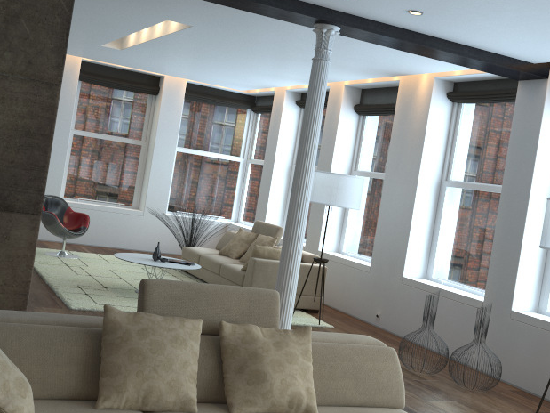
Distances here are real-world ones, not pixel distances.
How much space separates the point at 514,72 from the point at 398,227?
257 centimetres

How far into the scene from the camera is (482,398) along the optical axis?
673 centimetres

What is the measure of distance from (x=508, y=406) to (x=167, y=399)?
12.6ft

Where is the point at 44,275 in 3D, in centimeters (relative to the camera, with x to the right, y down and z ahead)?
(-271, 81, 926)

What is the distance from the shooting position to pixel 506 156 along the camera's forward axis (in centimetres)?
786

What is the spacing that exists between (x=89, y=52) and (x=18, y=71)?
609cm

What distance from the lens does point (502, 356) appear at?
759cm

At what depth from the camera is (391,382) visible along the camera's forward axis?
4.48 metres

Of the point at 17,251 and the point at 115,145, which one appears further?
the point at 115,145

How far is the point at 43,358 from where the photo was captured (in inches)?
143

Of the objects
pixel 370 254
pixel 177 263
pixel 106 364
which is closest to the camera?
pixel 106 364

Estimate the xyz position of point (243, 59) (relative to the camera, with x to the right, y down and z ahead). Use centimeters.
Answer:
(-39, -186, 994)

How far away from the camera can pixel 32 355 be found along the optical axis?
143 inches

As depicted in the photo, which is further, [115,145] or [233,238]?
[115,145]

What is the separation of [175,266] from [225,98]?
575cm

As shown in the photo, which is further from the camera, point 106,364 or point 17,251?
point 17,251

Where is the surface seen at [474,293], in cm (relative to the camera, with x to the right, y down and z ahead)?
(214, 93, 851)

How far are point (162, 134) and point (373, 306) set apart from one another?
214 inches

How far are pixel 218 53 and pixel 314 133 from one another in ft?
11.9

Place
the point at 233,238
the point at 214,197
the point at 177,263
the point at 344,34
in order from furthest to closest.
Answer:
the point at 214,197 > the point at 233,238 > the point at 177,263 > the point at 344,34

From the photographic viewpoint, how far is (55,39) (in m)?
5.92

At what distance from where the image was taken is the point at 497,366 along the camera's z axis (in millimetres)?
7135

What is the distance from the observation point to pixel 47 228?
11.0m
